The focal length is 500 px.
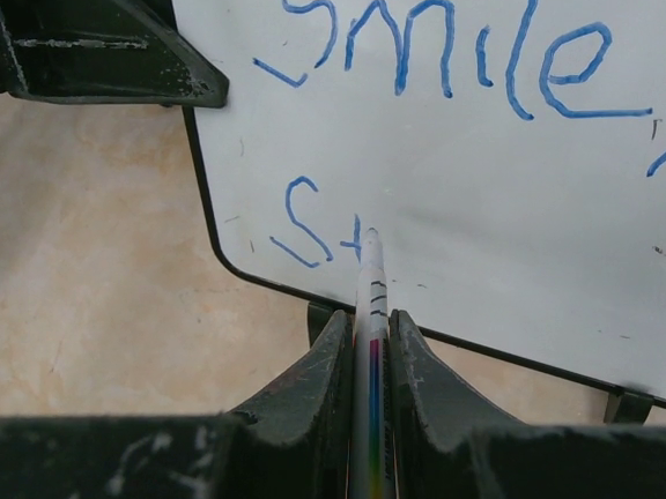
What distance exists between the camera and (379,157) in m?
0.21

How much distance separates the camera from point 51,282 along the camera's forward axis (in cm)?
35.1

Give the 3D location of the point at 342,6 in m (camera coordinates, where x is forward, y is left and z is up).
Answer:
(0.181, -0.004, 0.088)

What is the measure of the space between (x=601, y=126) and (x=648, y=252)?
0.184ft

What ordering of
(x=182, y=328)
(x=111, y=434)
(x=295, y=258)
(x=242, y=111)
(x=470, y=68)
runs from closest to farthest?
(x=111, y=434) → (x=470, y=68) → (x=242, y=111) → (x=295, y=258) → (x=182, y=328)

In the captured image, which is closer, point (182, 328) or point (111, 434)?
point (111, 434)

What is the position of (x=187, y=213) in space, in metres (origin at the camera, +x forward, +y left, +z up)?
(0.341, 0.094, 0.024)

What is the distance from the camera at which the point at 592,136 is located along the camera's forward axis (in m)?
0.17

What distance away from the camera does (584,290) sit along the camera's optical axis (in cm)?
20.4

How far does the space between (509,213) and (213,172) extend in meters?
0.15

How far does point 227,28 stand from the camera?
20.7 centimetres

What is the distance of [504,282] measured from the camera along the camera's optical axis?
22.1cm

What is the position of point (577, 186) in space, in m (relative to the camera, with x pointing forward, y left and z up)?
(0.181, -0.093, 0.024)

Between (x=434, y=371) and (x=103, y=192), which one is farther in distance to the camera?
(x=103, y=192)

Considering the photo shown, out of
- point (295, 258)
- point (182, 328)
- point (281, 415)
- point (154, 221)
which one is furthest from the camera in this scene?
point (154, 221)

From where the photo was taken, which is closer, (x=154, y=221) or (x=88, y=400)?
(x=88, y=400)

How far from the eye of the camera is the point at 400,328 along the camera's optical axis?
0.388 feet

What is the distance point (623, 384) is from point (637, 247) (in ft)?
0.25

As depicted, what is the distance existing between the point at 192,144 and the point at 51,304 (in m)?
0.17

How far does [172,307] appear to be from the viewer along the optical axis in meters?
0.32

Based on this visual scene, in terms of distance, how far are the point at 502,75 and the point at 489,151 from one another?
1.18 inches

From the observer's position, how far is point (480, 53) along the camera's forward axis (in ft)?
0.56

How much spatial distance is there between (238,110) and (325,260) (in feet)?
0.28
